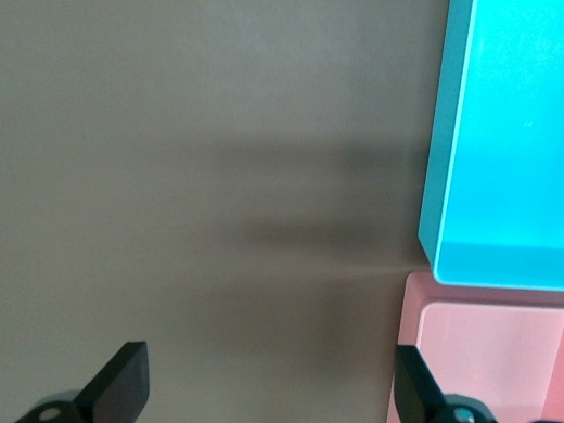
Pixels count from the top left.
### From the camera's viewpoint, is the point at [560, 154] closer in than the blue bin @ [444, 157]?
No.

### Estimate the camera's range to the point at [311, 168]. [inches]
The camera is separated from the point at [311, 168] by 19.7in.

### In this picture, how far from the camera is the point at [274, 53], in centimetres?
The range from the camera to the point at [274, 53] is 46.5cm.

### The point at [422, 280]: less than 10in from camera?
No.

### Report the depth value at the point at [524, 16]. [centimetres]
In this image, the depth of the point at [524, 16] is roughly 43.9cm.

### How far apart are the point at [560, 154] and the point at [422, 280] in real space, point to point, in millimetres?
As the crow flies, the point at [560, 154] to the point at [422, 280] is 222mm.

